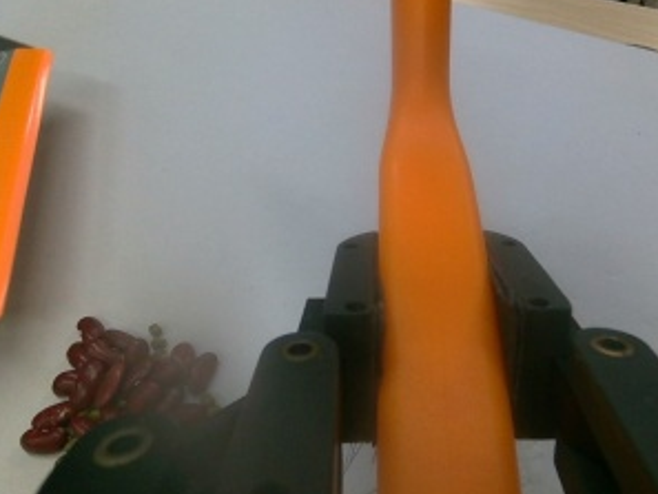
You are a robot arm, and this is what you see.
Q: What distance is the point at (111, 355) from the camera at (centimeters)?
A: 17.8 cm
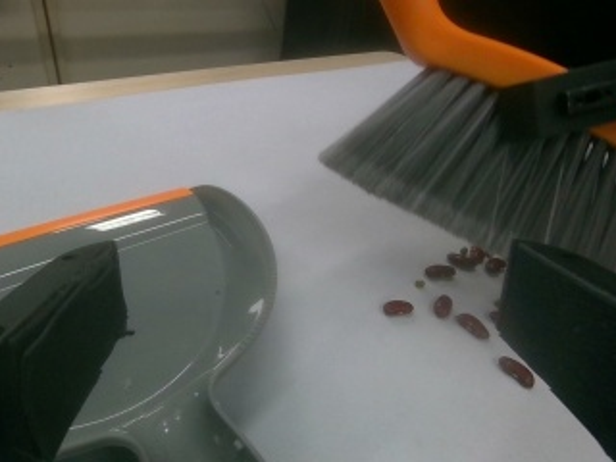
Q: What distance is the point at (426, 89) from the camera at (centimeters)?
A: 18.0 cm
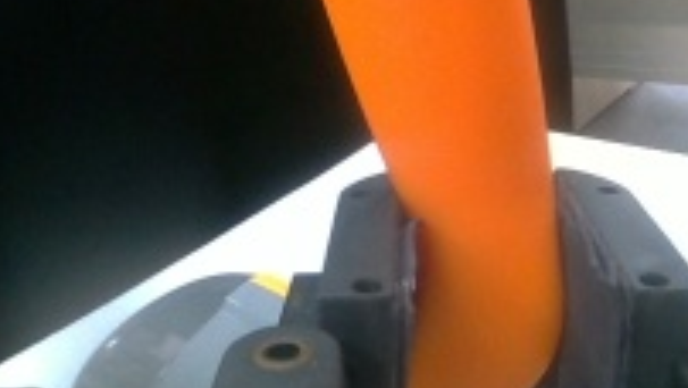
Q: What distance is the point at (114, 79) from the camera at (centimeters)?
A: 117.7 cm
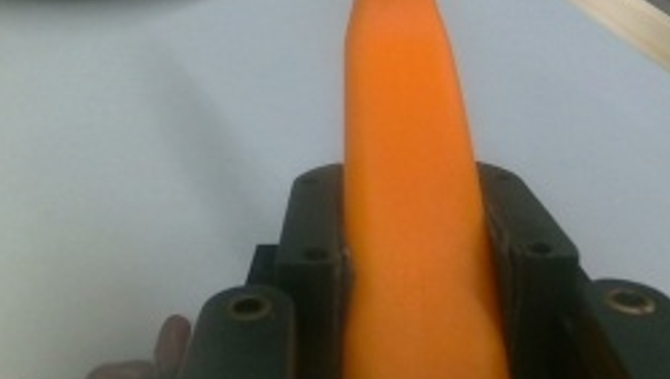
Q: What distance is the point at (426, 283) from the camera at (centimeters)?
A: 8.0 cm
